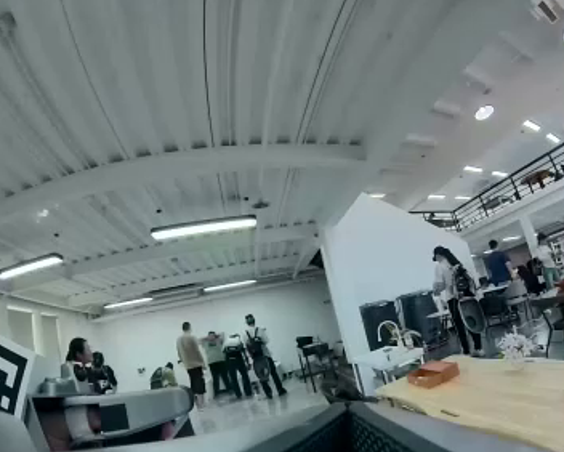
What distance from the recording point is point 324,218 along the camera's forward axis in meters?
3.661

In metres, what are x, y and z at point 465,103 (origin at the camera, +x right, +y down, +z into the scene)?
(4.984, -3.965, 5.726)

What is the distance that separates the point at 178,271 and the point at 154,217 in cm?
249.0

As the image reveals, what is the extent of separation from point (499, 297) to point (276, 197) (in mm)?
3570

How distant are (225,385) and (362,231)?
5.012 m

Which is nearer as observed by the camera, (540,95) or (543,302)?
(543,302)

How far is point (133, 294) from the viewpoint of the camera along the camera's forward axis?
5.199 metres

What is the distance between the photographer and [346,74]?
5.416 ft

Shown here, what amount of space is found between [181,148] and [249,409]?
13.919 feet

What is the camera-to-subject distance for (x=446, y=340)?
318.4 cm

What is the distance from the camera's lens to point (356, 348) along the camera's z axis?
3.026m

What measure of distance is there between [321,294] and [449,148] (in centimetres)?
643.3

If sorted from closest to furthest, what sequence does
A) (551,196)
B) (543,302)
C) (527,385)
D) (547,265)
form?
(527,385) → (543,302) → (547,265) → (551,196)

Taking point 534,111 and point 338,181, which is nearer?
point 338,181

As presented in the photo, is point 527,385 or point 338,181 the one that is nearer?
point 527,385

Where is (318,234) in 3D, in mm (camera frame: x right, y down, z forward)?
(592, 137, 4088)

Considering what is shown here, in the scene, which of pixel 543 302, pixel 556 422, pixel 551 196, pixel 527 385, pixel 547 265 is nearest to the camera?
pixel 556 422

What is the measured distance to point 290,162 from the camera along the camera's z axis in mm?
2272

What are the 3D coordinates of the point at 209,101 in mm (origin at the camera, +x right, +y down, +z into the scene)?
(-542, -890, 1773)

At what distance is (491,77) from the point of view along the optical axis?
466.8cm

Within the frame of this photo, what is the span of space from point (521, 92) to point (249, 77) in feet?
23.057

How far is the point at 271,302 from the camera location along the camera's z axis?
5962mm

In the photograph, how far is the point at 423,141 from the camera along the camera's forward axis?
741.0cm
